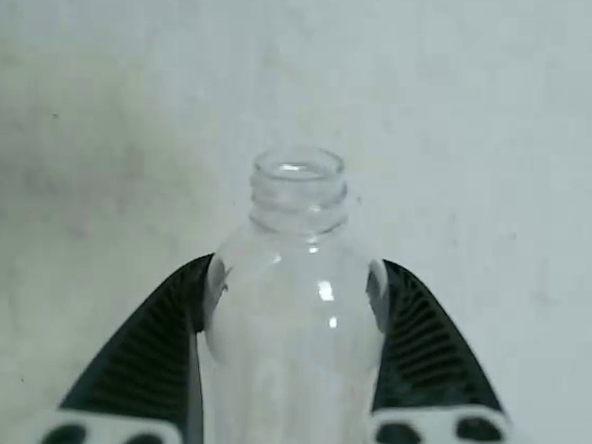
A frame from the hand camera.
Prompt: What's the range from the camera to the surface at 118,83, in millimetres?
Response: 213 mm or so.

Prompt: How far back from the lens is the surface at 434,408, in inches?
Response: The camera is 3.3 in from the surface at 434,408.

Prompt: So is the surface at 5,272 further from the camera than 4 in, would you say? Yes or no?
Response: Yes

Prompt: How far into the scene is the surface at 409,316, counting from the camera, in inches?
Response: 4.4 in.

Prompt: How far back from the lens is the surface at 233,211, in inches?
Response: About 8.6 in from the camera.

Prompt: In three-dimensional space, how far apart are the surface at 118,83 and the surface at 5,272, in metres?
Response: They're about 0.094 m apart.

